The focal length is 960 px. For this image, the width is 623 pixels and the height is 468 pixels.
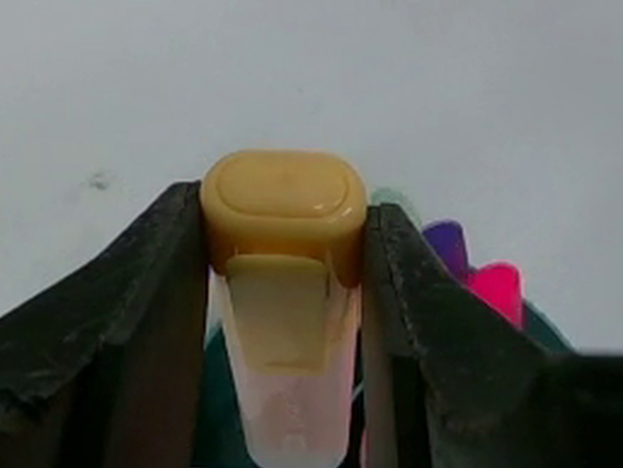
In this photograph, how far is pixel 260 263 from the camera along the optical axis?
13.7 centimetres

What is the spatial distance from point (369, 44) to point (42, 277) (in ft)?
0.637

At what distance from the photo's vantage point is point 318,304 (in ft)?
0.484

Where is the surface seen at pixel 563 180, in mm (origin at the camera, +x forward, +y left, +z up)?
(466, -124, 27)

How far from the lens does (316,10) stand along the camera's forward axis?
466 millimetres

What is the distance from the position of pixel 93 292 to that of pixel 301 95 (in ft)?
1.147

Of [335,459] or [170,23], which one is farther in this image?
[170,23]

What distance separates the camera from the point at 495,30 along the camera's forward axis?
491 mm

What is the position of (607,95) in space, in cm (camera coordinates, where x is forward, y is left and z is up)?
(49.5, -15.6, 7.3)

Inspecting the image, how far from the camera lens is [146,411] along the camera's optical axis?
9.7 centimetres

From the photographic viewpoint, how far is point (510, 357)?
0.086m

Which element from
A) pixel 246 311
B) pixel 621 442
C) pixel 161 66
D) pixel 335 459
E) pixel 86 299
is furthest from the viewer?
pixel 161 66

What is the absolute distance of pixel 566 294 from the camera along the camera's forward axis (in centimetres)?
44.2

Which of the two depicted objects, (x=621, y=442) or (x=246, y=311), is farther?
(x=246, y=311)

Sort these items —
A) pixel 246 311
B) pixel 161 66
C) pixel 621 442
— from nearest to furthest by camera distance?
pixel 621 442 → pixel 246 311 → pixel 161 66

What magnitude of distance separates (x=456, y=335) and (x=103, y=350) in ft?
0.108

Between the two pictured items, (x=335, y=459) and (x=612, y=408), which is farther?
(x=335, y=459)

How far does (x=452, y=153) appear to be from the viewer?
1.493ft

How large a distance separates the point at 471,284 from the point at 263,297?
161 millimetres

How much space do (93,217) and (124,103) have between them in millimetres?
56

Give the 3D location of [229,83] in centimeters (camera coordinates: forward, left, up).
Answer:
(43.7, 3.8, 7.0)

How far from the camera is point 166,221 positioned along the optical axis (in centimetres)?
13.2
